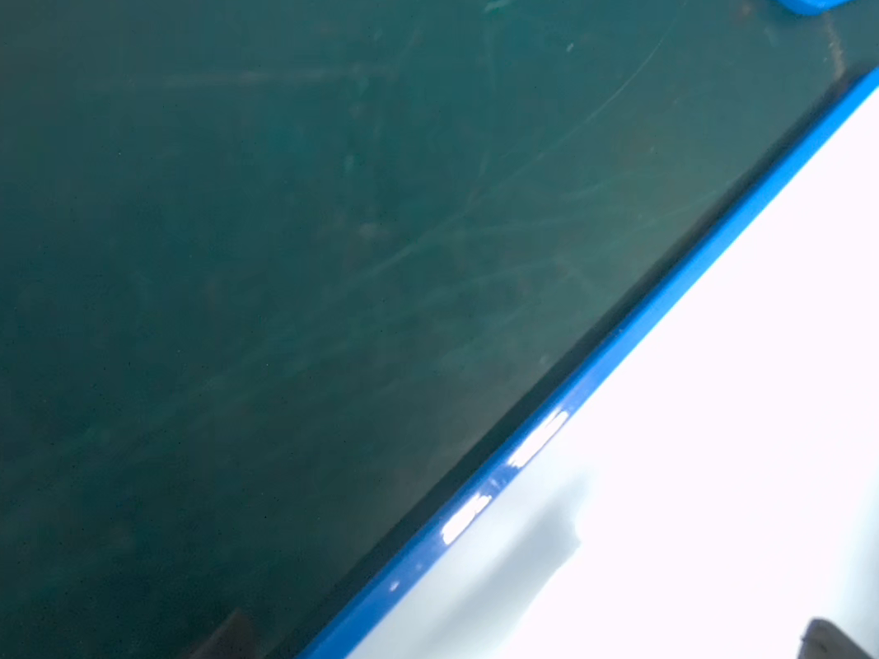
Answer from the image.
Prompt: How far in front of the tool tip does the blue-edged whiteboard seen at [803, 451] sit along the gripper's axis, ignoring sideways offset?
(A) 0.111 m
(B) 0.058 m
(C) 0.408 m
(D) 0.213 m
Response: B

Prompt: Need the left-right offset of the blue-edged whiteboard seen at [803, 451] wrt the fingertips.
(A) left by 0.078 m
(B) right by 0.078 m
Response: B

